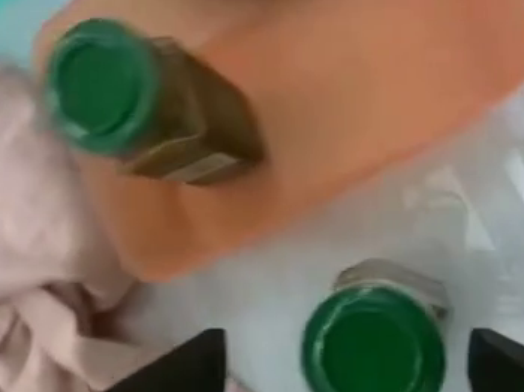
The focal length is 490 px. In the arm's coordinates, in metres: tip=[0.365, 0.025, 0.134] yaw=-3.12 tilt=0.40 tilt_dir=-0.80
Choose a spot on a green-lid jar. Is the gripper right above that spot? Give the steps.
Green-lid jar: pixel (373, 355)
Where the gripper would land: (376, 328)
Gap right in the picture ≈ -0.001 m
Gap up in the picture ≈ -0.008 m
Picture right, in the arm's axes = (cos(yaw), sin(yaw)) = (cos(-3.12), sin(-3.12)) = (-1.000, -0.022)
Picture up, in the arm's axes = (-sin(yaw), cos(yaw)) = (0.022, -1.000)
Move = gap right * picture right + gap up * picture up = -0.001 * (-1.000, -0.022) + (-0.008) * (0.022, -1.000) = (0.001, 0.008) m
New position = tip + move = (0.365, 0.025) + (0.001, 0.008) = (0.366, 0.033) m
Distance to move = sqrt(0.001^2 + 0.008^2) = 0.008 m
Lined up (within 0.02 m)? 0.008 < 0.02, so yes
